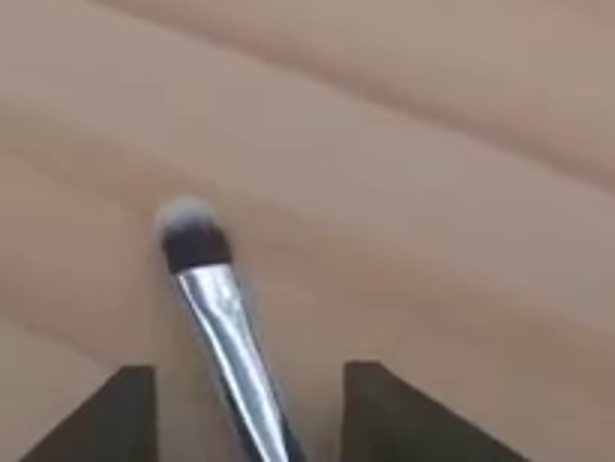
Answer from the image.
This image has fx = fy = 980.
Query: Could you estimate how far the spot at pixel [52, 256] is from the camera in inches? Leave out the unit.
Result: 4.2
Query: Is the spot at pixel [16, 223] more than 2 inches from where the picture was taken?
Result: yes
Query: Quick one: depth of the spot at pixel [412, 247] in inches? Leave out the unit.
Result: 4.5
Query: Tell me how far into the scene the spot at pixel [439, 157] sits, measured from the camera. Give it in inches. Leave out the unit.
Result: 4.7
